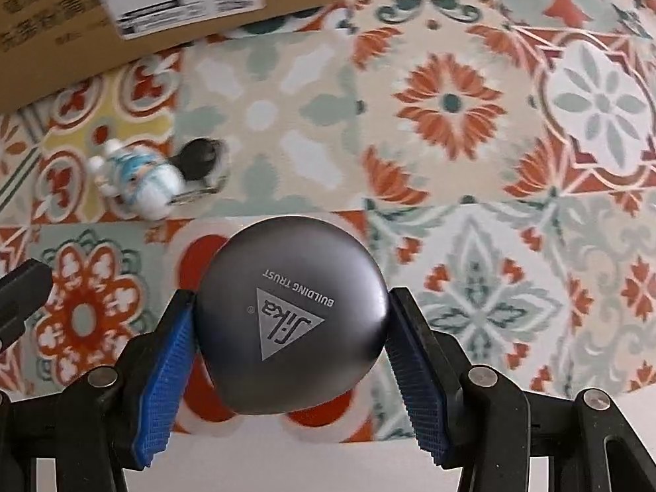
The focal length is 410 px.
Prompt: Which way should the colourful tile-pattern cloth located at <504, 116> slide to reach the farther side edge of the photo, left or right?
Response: left

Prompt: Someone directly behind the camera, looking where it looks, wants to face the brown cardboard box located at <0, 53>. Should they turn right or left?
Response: left

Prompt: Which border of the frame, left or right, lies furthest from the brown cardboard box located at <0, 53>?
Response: right

